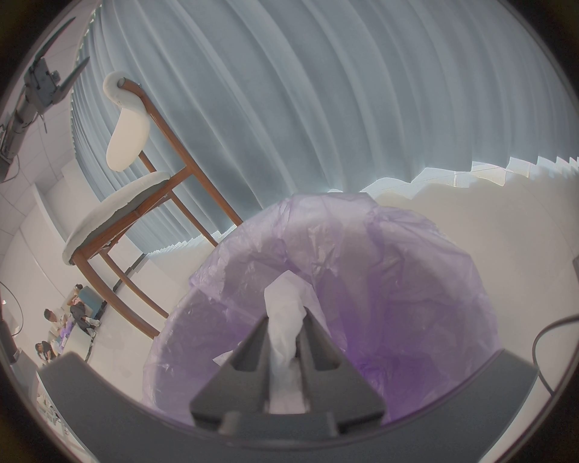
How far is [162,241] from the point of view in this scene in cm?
142.5

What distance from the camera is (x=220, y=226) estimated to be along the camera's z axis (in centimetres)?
89.1

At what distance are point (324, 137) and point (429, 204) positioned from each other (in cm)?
38.1

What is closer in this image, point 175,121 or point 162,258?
point 175,121

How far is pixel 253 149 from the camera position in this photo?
1.936 ft

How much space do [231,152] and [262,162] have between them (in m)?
0.138

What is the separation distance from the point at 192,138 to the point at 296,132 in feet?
1.571

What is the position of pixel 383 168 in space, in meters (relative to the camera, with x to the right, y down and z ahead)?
(0.349, -0.239, 0.498)

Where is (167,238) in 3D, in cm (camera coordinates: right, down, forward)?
(-121.7, 5.7, 132.1)

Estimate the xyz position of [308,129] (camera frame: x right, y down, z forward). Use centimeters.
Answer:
(7.0, -37.8, 50.6)

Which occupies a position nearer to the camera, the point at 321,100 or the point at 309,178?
the point at 321,100

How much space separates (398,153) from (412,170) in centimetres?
7.3

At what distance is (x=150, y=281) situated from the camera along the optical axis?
1.065m

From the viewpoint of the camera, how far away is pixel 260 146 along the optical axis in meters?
0.598

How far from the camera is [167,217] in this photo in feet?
3.506

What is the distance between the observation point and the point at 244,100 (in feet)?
1.325

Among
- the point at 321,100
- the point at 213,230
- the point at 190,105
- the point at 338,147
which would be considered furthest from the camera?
the point at 213,230

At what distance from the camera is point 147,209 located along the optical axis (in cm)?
37.1

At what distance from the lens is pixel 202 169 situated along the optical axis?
0.659 m

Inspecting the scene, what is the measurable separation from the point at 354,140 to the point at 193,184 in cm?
79.3

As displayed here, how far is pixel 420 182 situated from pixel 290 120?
523 mm

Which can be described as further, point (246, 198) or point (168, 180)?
point (246, 198)

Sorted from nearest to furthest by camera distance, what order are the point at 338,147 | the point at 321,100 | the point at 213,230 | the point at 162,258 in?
the point at 321,100, the point at 338,147, the point at 213,230, the point at 162,258
